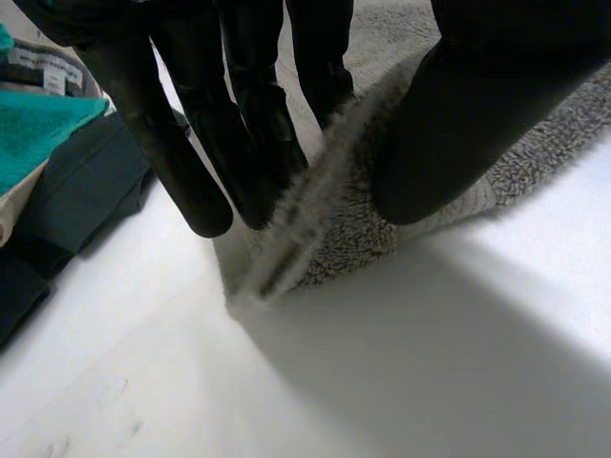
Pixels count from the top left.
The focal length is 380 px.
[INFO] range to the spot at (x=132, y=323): 19cm
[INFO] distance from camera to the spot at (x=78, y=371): 18cm
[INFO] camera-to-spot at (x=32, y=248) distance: 24cm
